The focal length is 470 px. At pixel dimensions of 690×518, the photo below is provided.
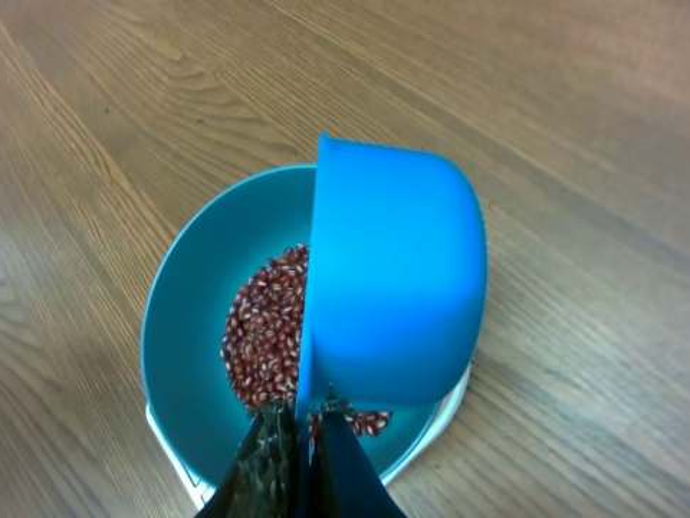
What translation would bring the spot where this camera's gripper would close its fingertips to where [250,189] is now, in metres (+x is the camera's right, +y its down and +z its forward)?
(-0.047, -0.074, 0.165)

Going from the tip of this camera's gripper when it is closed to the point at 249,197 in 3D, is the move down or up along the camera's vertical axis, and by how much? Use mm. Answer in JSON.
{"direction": "up", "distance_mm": 70}

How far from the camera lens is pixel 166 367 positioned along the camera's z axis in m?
0.25

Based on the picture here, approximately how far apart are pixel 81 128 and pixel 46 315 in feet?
0.65

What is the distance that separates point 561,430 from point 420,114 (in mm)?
233

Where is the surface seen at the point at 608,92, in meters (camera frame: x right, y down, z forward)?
(0.175, -0.111, 0.319)

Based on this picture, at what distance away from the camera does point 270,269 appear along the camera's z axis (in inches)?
11.61

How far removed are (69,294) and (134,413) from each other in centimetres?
13.6

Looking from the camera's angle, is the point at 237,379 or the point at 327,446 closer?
the point at 327,446

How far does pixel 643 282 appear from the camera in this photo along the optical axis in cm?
28.0

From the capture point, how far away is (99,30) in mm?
511

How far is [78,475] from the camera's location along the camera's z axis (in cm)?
35.1

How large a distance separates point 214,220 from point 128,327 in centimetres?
17.1

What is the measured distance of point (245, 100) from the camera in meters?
0.41

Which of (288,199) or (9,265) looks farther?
(9,265)

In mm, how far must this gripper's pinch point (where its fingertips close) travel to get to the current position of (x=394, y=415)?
170

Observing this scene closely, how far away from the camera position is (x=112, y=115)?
0.46m

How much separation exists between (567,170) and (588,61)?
3.30 inches

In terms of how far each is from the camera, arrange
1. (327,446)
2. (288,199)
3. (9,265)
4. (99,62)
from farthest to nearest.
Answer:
(99,62) → (9,265) → (288,199) → (327,446)

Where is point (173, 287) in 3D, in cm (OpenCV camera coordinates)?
(-9.9, 1.6, 26.4)

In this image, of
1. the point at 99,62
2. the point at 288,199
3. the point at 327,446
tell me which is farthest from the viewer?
the point at 99,62

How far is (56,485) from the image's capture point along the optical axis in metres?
0.35

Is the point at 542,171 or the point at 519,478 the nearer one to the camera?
the point at 519,478

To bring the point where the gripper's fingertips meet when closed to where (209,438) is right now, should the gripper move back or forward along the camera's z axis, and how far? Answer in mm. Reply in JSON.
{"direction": "forward", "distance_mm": 151}

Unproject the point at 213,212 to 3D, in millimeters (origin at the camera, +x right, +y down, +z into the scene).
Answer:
(-76, -27, 263)

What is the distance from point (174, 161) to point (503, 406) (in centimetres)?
33.3

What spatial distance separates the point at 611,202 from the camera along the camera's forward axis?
11.76 inches
